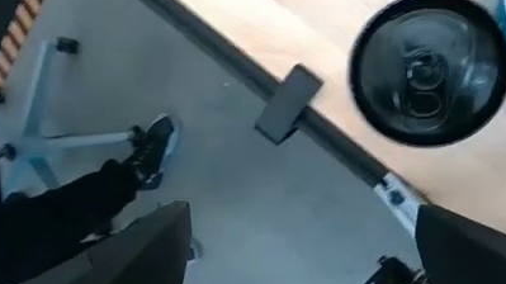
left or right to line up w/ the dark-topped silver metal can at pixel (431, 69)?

right

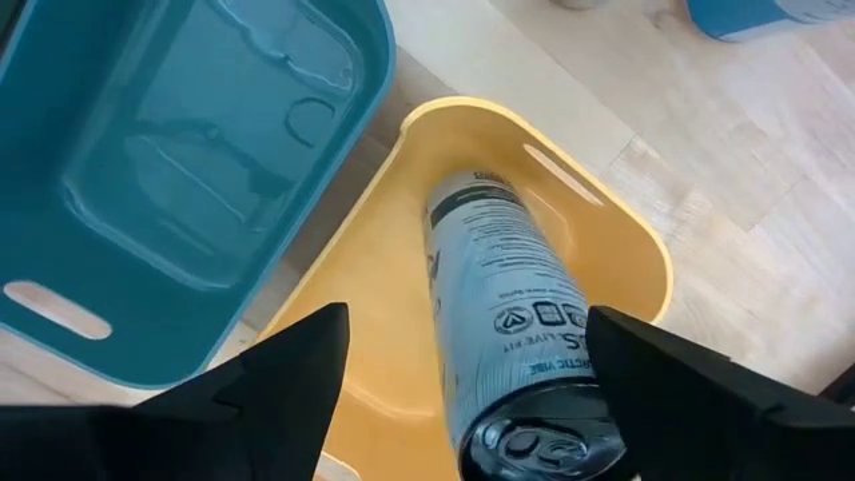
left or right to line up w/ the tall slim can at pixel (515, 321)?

right

